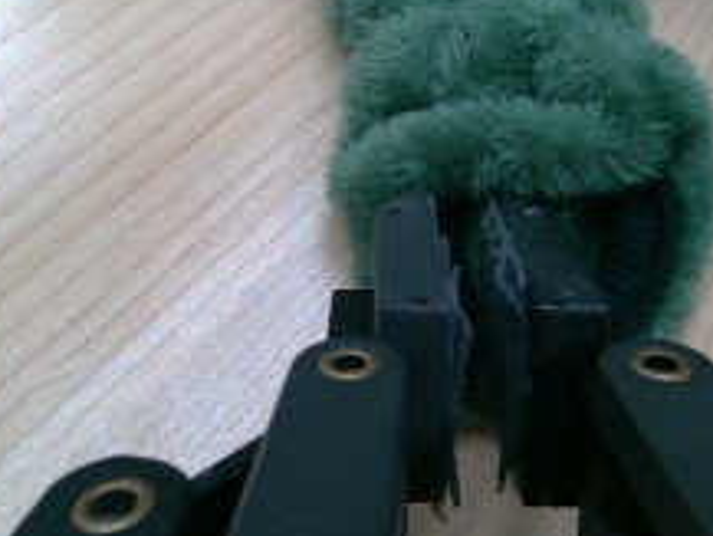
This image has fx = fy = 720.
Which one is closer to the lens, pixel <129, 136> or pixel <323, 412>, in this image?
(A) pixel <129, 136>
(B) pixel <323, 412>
B
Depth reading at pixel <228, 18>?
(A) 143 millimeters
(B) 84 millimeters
A
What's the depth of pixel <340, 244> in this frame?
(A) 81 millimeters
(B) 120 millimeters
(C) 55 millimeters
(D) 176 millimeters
B
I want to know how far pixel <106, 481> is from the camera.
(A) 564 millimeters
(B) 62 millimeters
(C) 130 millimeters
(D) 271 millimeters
B
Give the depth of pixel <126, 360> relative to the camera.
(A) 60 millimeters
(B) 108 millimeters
B
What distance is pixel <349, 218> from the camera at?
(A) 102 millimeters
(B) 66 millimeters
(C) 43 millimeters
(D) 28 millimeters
A
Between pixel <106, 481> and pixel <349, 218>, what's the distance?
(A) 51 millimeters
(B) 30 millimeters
A
